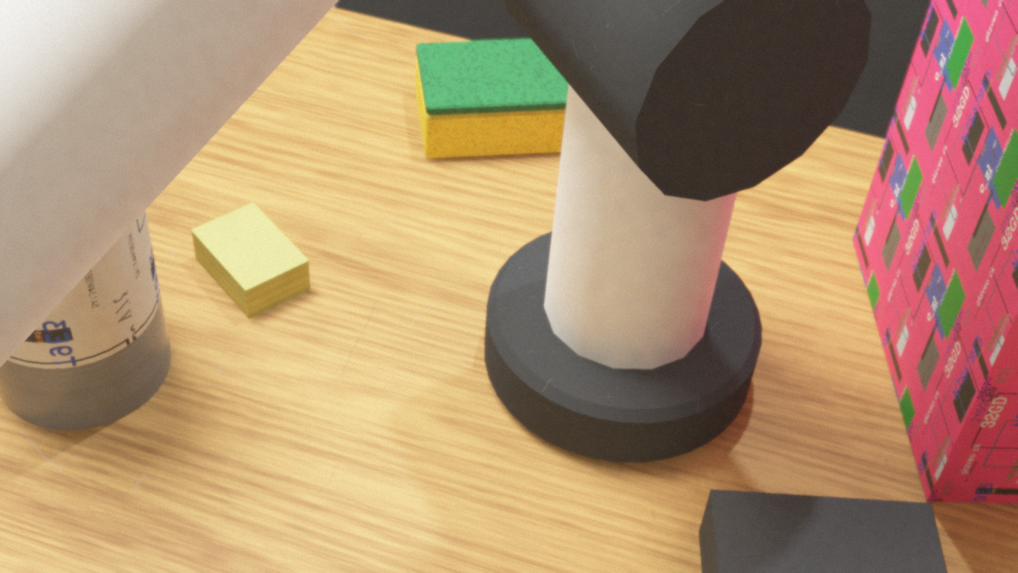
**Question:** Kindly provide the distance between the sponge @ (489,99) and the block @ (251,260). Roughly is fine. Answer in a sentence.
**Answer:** The distance of the sponge @ (489,99) from the block @ (251,260) is about 16 cm.

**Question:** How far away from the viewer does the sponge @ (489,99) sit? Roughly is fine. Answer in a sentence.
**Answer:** Measured from the camera, the sponge @ (489,99) is 69 cm away.

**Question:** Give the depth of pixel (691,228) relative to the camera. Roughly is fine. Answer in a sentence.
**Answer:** From the viewpoint of this photo, pixel (691,228) is 51 cm away.

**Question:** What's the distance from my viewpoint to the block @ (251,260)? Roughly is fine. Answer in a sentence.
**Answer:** Seen from the camera, the block @ (251,260) lies at a depth of 62 cm.

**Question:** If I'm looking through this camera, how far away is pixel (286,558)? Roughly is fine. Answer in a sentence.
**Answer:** In this image, the depth of pixel (286,558) is roughly 53 cm.

